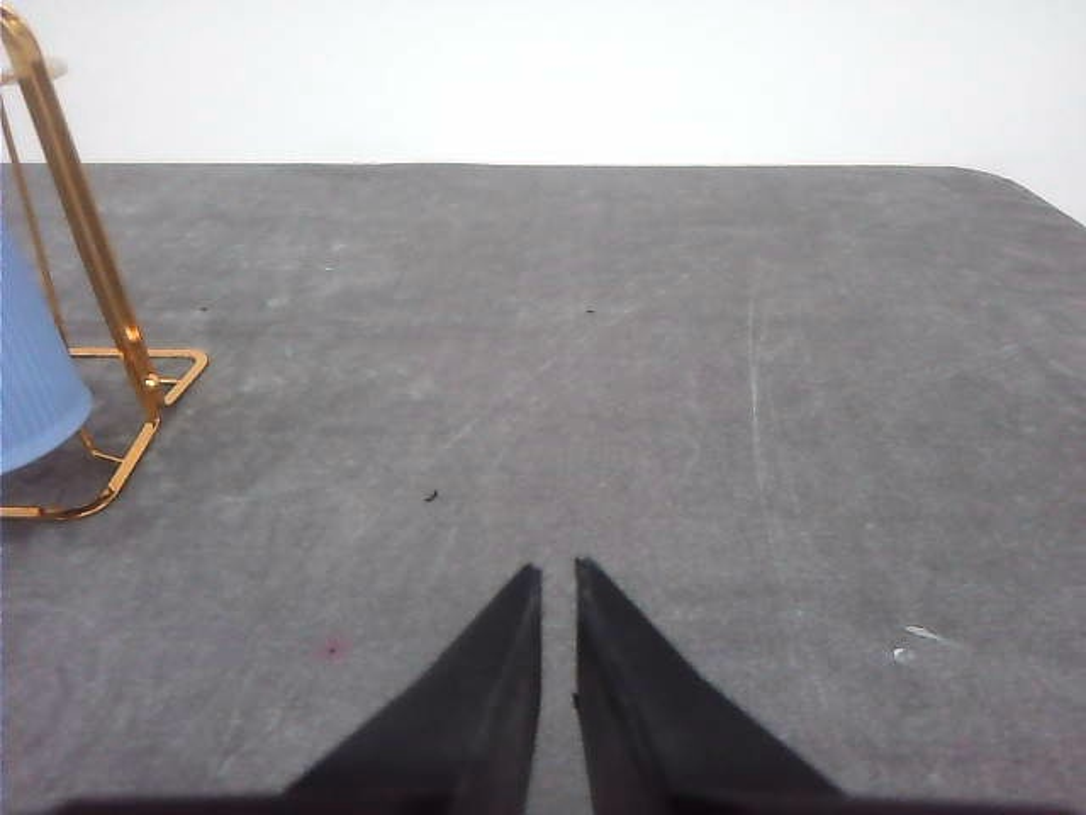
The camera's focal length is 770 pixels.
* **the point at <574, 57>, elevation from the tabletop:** 8.7 centimeters
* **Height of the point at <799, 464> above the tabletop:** 0.0 centimeters
